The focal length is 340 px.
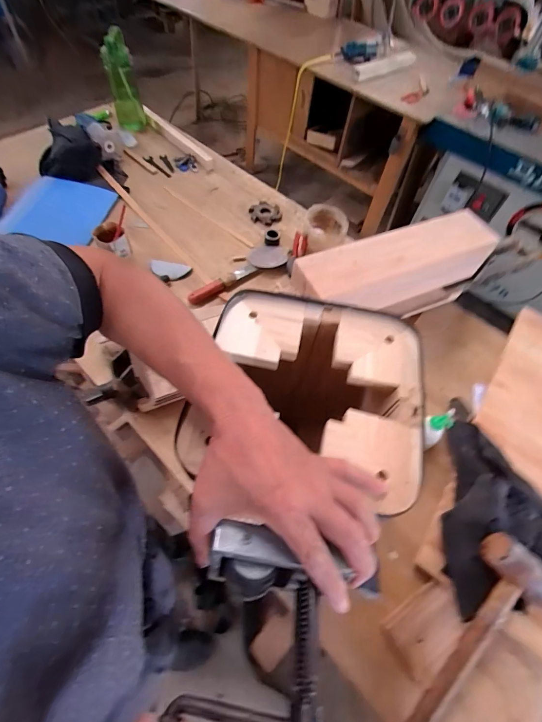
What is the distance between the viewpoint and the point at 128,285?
33.1cm

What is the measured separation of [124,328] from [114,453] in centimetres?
12.9

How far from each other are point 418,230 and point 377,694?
868 mm

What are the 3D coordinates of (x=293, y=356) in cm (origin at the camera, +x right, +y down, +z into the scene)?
(2.6, -0.6, 40.3)

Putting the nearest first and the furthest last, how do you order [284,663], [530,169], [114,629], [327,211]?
1. [114,629]
2. [327,211]
3. [284,663]
4. [530,169]

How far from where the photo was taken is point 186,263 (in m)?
0.916

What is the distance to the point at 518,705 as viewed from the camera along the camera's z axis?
54.2 cm

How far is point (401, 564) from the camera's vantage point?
2.048ft

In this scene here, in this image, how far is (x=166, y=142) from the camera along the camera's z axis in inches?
44.40

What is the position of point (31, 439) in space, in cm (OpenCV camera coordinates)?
(-18.2, 5.9, 25.7)

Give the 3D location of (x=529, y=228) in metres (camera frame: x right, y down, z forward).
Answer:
(1.126, -0.581, 1.493)

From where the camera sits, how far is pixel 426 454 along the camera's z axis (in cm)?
76.1

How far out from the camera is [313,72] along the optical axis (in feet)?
5.045

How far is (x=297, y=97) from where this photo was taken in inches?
70.95

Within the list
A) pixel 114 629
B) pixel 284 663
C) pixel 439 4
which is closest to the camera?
pixel 114 629

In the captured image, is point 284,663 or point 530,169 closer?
point 284,663

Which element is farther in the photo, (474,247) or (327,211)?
(327,211)

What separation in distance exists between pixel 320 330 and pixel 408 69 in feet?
6.265

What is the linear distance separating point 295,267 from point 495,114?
1437 millimetres

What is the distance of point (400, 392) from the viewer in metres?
0.381

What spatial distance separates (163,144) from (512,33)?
6.892ft

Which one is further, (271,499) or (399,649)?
(399,649)

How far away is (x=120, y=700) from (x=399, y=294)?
79.6 cm
